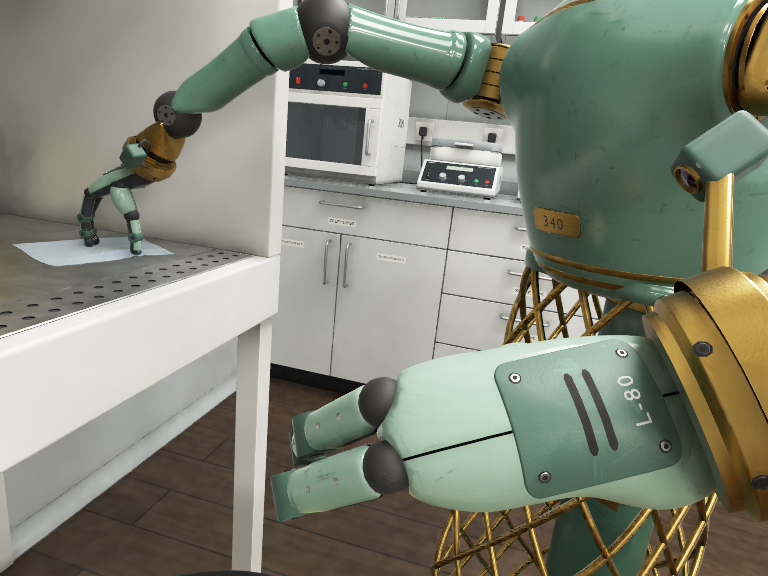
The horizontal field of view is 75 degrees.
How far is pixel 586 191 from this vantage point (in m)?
0.47

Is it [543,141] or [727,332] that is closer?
[727,332]

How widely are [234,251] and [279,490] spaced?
0.65 metres

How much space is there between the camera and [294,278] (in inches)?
76.74

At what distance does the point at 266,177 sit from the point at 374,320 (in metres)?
1.22

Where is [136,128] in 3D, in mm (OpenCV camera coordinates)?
(-374, -241, 754)

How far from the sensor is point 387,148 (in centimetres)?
197.6

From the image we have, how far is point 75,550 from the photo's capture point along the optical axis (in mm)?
1192

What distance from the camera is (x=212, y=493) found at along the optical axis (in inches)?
56.29

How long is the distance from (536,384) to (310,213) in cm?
179.5

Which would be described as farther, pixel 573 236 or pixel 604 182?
pixel 573 236

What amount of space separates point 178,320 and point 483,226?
130.9cm

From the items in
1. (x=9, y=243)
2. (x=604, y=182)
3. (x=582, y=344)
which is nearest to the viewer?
(x=582, y=344)

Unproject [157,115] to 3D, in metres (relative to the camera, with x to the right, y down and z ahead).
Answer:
(-0.273, -0.208, 0.601)

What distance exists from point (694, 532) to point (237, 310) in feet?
2.09

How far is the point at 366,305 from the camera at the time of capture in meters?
1.89

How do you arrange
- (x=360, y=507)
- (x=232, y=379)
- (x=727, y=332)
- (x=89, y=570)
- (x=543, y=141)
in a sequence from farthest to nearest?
(x=232, y=379) > (x=360, y=507) > (x=89, y=570) > (x=543, y=141) > (x=727, y=332)

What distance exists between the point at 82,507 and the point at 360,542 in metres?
0.74

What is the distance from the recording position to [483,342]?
5.914ft

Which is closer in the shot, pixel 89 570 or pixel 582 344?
pixel 582 344

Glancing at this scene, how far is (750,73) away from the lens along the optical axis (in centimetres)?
37.5

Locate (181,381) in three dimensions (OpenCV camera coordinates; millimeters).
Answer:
(-703, 324, 1730)

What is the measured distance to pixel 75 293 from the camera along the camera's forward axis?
1.658 feet
